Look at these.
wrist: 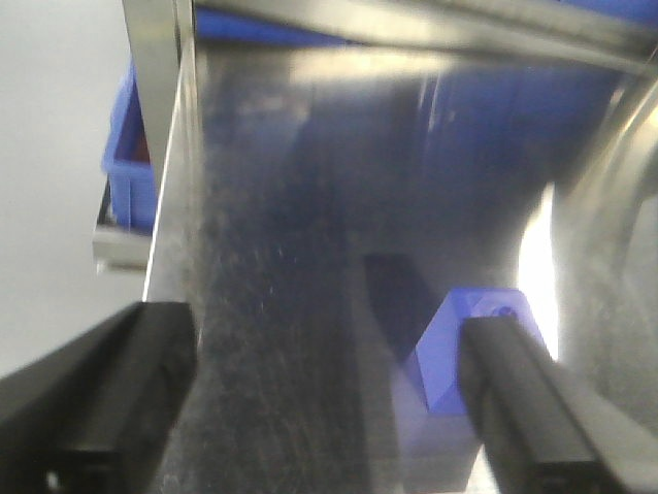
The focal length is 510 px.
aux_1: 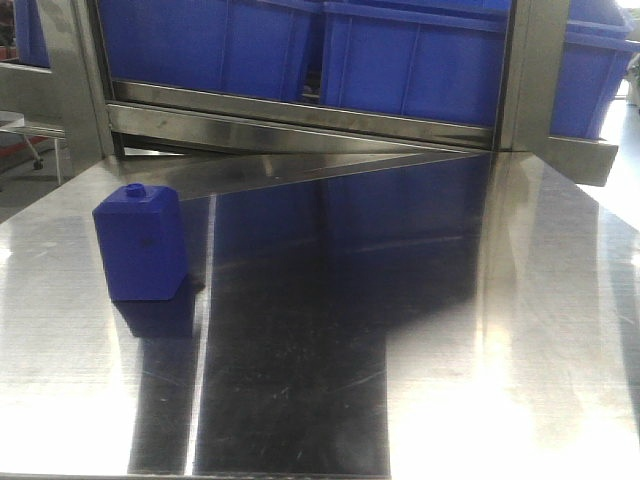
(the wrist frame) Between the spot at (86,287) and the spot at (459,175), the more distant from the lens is the spot at (86,287).
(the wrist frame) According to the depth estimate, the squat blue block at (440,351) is 28.1 cm from the camera.
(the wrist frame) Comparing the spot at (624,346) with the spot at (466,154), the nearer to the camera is the spot at (624,346).
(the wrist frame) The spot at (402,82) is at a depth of 50.8 cm.
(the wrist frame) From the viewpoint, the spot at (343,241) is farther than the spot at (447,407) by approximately 7.5 cm.
